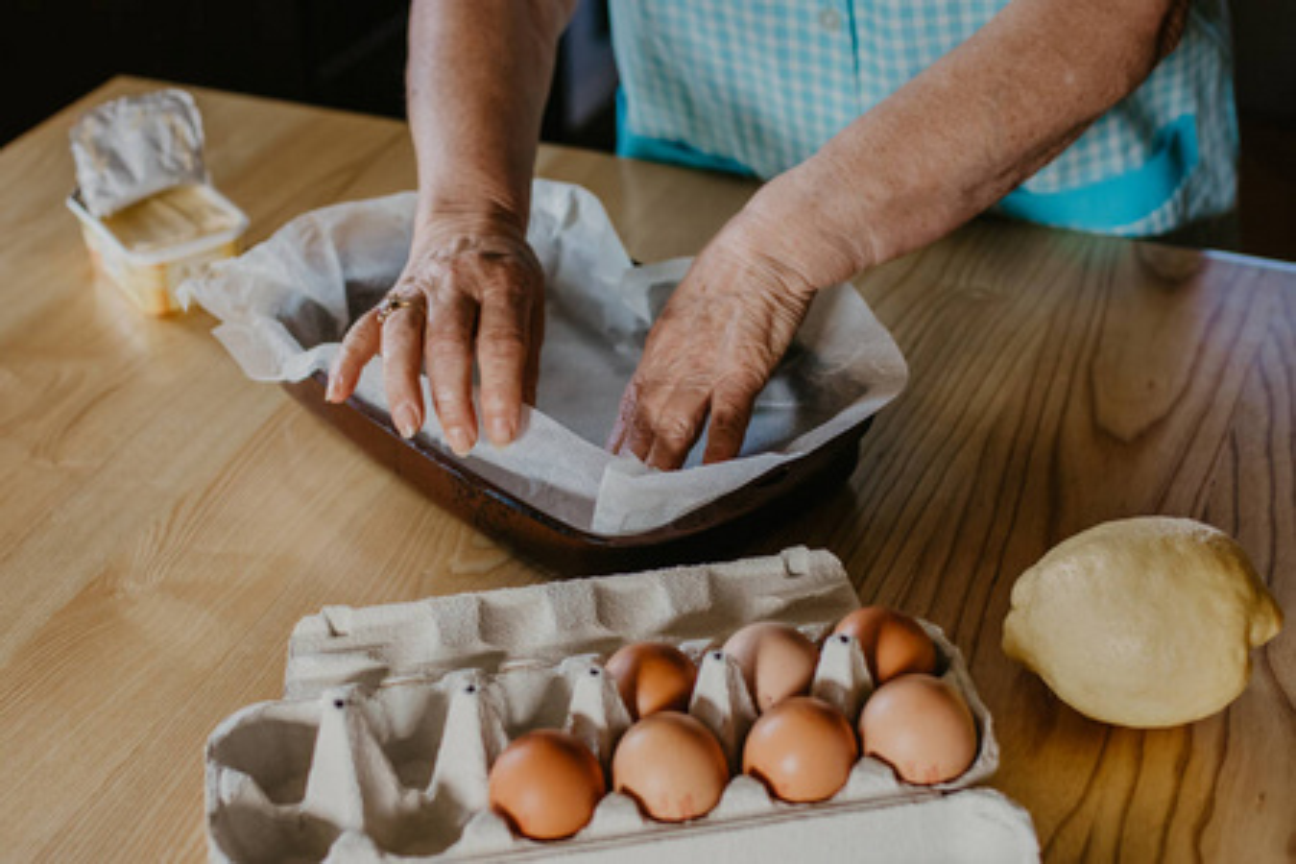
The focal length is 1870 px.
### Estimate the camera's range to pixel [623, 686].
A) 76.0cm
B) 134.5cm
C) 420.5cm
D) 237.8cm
A

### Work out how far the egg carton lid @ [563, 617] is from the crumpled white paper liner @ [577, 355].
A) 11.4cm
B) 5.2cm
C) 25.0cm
C

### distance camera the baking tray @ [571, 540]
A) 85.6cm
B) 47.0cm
A

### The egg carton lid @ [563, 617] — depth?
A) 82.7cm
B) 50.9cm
A

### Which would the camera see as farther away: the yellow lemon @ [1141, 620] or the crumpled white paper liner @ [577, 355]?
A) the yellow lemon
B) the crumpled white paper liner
B

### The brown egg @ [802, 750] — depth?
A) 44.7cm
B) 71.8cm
B

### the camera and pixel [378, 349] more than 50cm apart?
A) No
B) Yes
B

